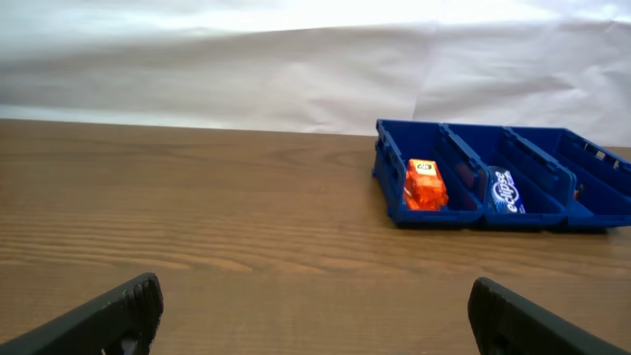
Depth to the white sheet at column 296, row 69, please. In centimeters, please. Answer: 57.4 centimeters
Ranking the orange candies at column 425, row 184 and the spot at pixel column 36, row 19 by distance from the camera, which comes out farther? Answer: the spot at pixel column 36, row 19
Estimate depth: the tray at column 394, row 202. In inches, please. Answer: 15.6 inches
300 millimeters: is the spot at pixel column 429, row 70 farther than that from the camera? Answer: yes
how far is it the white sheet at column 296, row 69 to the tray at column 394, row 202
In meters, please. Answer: 0.315 meters
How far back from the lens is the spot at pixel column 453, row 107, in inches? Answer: 24.0 inches
